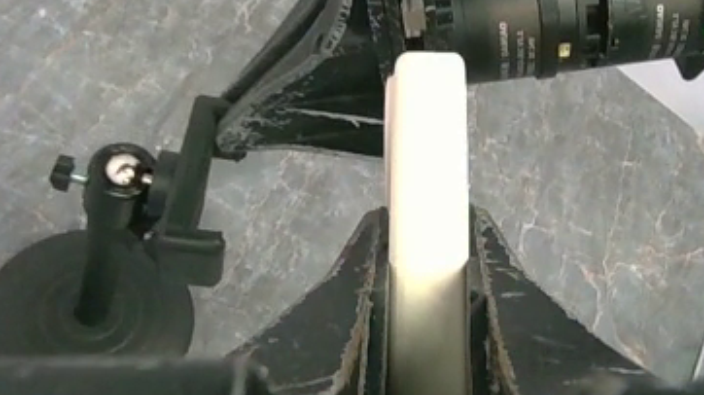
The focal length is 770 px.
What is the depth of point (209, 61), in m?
0.568
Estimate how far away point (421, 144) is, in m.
0.118
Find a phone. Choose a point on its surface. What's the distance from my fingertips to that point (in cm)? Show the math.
Where the fingertips would meet: at (432, 226), depth ≈ 14.9 cm
Phone: at (432, 158), depth ≈ 11.7 cm
Ahead = object depth - fingertip depth = 11.7 - 14.9 = -3.2 cm
Right of the fingertips ≈ 0.0 cm
Down from the fingertips ≈ -1.4 cm
Distance = √(ahead² + right² + down²) = √((-3.2)² + 0.0² + (-1.4)²) = 3.5 cm
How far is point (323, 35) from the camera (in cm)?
27.5
